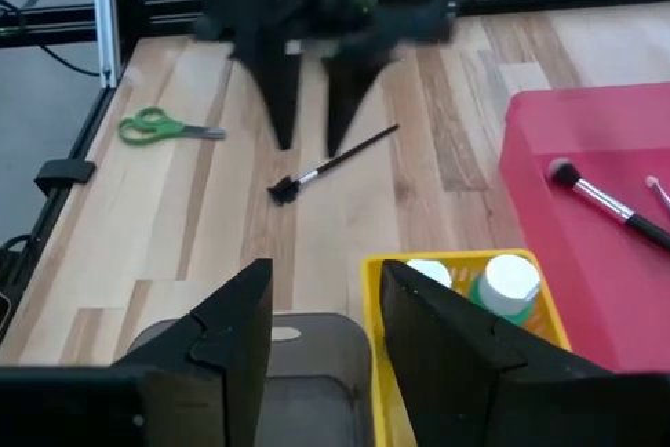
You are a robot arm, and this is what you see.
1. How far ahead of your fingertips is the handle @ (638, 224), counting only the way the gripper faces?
The along-axis distance from the fingertips to the handle @ (638, 224) works out to 224 mm.
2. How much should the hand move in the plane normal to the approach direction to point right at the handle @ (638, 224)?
Aligning the claw with the handle @ (638, 224) in the gripper's own frame takes 265 mm right and 84 mm down.
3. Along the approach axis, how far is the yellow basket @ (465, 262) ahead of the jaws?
Along the tool axis, the yellow basket @ (465, 262) sits beyond the tool tip by 169 mm.
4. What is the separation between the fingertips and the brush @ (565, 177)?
The gap from the gripper tips to the brush @ (565, 177) is around 357 mm.
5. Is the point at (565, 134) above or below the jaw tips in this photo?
In the photo, the point at (565, 134) is above the jaw tips.
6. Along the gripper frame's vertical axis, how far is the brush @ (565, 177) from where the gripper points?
The TCP, moving up or down in the gripper's own frame to center on the brush @ (565, 177), needs to go 60 mm down.
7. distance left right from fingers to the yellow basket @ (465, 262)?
The lateral move that lines the hand up with the yellow basket @ (465, 262) is 108 mm right.
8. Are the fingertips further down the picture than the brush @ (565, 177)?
Yes.
